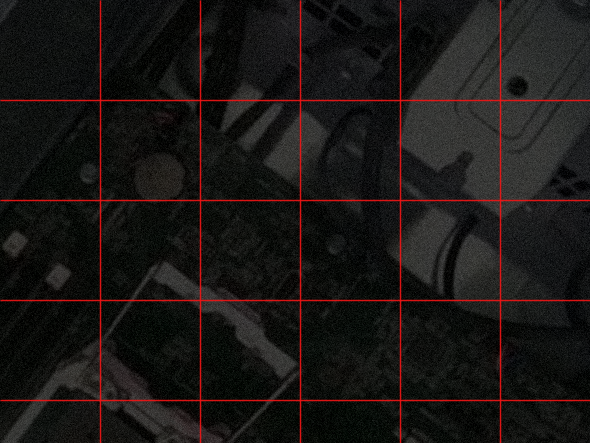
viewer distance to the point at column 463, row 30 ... 0.270 meters.
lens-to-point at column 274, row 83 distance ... 0.359 meters.
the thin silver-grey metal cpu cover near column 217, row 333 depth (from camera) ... 0.326 meters.
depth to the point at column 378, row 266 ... 0.316 meters.
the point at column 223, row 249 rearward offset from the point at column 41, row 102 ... 0.054 meters.
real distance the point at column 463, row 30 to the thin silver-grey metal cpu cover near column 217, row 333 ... 0.140 meters.
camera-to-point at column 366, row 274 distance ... 0.339 meters.
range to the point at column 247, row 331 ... 0.327 meters.
